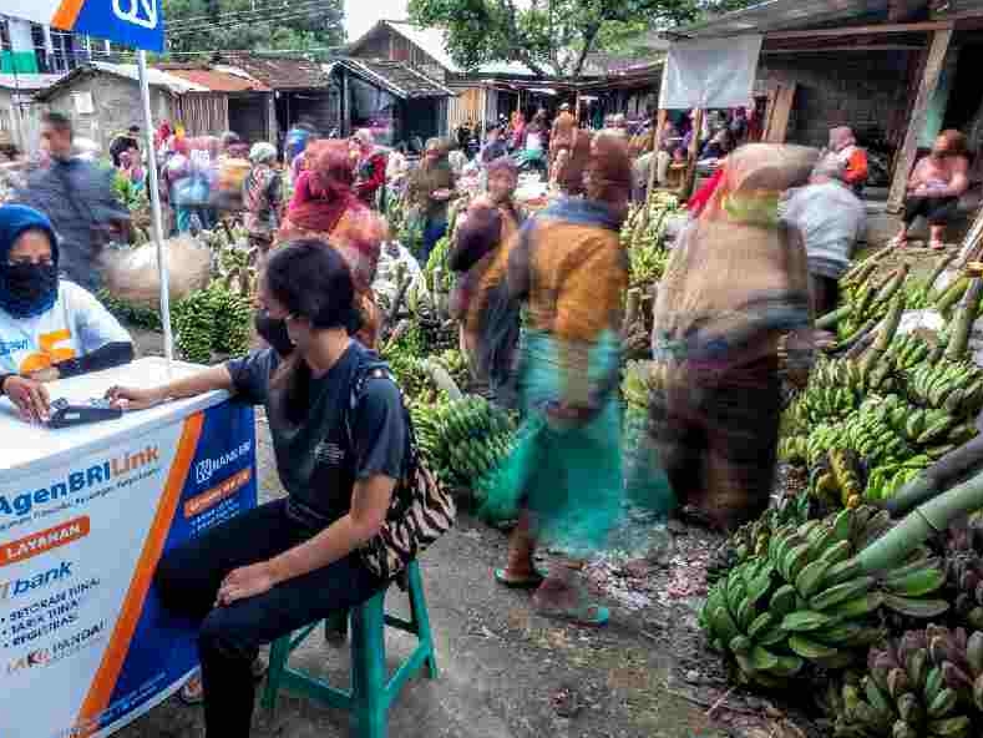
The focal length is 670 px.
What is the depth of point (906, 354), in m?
4.906
